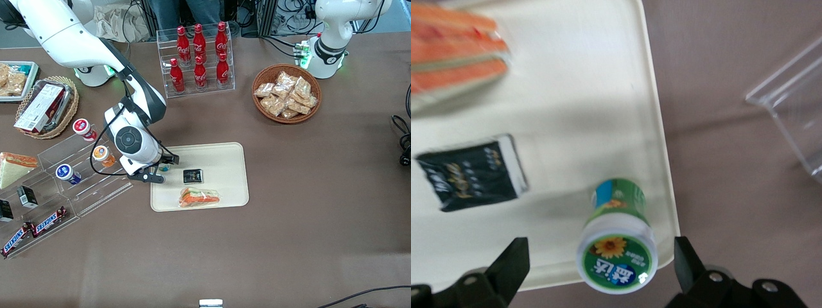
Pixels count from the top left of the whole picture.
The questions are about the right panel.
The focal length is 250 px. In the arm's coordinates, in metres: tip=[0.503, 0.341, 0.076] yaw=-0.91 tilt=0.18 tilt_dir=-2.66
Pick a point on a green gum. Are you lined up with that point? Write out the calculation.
Green gum: pixel (617, 237)
Spot straight below the gripper: (603, 238)
Error right in the picture ≈ 0.009 m
Error up in the picture ≈ 0.000 m
Picture right, in the arm's axes = (cos(yaw), sin(yaw)) = (cos(-0.91), sin(-0.91)) = (0.614, -0.790)
Picture up, in the arm's axes = (-sin(yaw), cos(yaw)) = (0.790, 0.614)
Move = error right × picture right + error up × picture up = 0.009 × (0.614, -0.790) + 0.000 × (0.790, 0.614) = (0.006, -0.007) m
Target = tip + move = (0.503, 0.341) + (0.006, -0.007) = (0.509, 0.334) m
Distance to move = √(0.006² + (-0.007)²) = 0.009 m
Lined up (within 0.02 m)? 0.009 < 0.02, so yes
